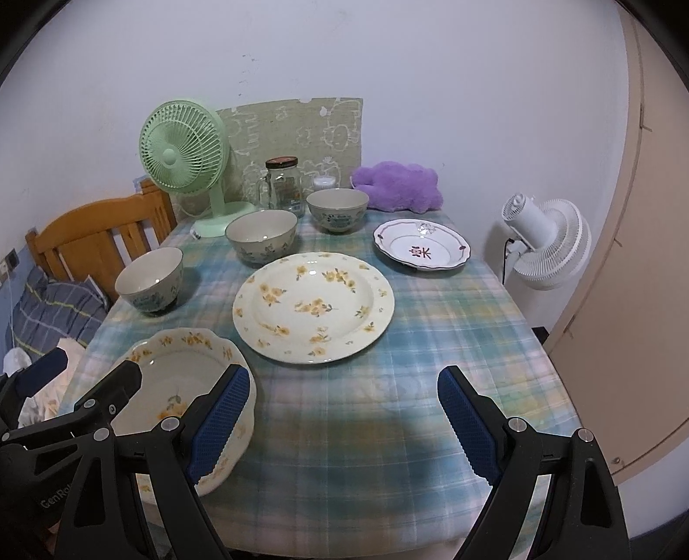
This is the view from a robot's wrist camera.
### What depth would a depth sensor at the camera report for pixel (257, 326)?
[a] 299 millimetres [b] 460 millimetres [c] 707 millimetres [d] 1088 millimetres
a

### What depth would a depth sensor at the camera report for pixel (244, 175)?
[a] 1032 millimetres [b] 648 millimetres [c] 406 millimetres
b

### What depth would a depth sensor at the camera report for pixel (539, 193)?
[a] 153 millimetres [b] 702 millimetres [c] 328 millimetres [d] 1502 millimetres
b

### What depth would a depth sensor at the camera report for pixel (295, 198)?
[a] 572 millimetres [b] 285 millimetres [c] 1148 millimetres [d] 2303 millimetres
a

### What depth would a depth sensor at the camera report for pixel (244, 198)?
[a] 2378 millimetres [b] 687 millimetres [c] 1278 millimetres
b

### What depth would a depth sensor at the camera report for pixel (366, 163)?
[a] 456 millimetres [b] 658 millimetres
b

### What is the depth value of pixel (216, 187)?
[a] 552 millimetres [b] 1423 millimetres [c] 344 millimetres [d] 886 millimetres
a

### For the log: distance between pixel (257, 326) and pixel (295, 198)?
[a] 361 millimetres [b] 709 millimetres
a

